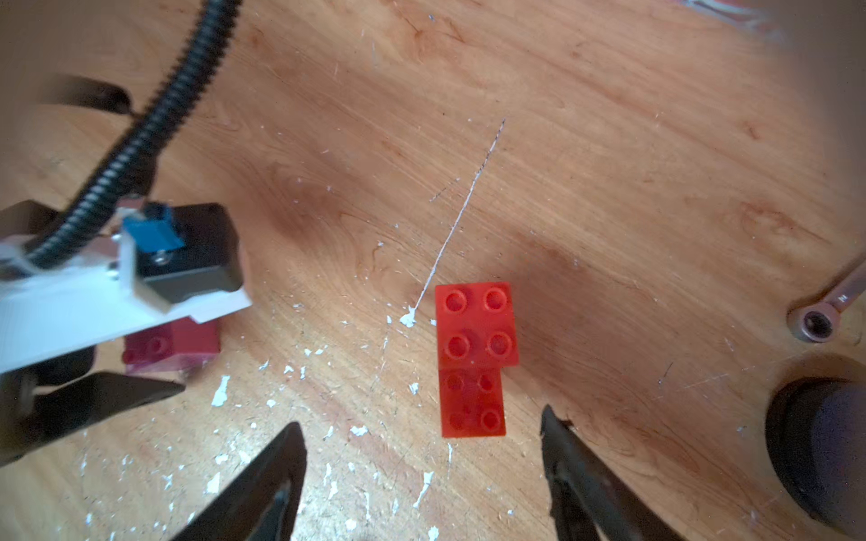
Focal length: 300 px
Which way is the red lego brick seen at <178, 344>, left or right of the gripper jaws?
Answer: Left
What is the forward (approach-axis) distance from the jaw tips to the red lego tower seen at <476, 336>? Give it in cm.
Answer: Approx. 3.4 centimetres
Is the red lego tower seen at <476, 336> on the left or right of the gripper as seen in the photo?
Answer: Right
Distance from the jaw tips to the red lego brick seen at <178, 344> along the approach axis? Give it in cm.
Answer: Approx. 8.6 centimetres
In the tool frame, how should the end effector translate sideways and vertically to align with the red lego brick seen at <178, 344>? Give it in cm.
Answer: Left by 15.6 centimetres / down by 4.0 centimetres
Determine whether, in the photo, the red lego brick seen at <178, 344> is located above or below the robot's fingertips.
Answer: Above
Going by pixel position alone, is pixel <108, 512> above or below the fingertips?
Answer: Below
